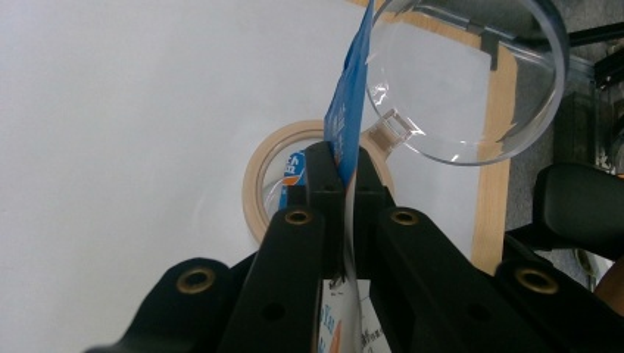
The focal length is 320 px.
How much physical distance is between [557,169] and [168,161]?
0.41 meters

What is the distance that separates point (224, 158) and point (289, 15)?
15.0cm

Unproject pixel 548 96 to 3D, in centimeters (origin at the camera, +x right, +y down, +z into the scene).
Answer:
(8.2, -2.8, 11.0)

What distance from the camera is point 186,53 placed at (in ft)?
0.88

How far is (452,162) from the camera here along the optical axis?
0.15m

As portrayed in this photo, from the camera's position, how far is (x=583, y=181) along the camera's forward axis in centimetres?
35.6

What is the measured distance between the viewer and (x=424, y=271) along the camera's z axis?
60 mm

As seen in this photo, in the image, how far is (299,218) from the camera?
0.08m

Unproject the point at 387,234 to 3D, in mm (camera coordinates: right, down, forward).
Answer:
(17, 13, 72)

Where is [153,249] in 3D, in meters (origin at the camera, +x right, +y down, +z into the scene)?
(-0.114, 0.052, 0.228)

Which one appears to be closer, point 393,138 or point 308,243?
point 308,243

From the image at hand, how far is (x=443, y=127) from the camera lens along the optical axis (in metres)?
0.30

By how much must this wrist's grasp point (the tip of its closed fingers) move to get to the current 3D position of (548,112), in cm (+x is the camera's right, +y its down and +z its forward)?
(7.7, -1.8, 0.1)

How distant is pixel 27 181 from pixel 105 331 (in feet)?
0.39

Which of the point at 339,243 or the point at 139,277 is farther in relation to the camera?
the point at 139,277

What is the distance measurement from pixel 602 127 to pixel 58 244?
162.6 cm

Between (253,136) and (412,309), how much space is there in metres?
0.22

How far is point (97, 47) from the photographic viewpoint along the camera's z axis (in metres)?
0.26

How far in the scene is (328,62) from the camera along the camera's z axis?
0.960 feet

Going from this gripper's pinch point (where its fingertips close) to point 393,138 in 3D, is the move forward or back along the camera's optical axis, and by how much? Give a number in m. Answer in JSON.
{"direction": "forward", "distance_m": 0.062}

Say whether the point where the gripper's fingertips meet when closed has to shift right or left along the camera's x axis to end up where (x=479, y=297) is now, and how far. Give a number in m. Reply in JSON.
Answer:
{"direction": "right", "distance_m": 0.024}

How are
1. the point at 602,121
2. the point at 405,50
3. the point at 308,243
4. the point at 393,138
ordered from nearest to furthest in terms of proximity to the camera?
1. the point at 308,243
2. the point at 393,138
3. the point at 405,50
4. the point at 602,121

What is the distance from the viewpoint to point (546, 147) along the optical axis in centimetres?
113.2

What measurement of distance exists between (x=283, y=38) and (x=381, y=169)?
0.591 ft

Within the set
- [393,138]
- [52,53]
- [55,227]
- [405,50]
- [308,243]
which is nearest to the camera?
[308,243]

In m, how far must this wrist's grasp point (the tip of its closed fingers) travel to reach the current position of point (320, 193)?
0.02

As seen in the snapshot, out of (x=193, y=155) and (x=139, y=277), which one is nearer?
(x=139, y=277)
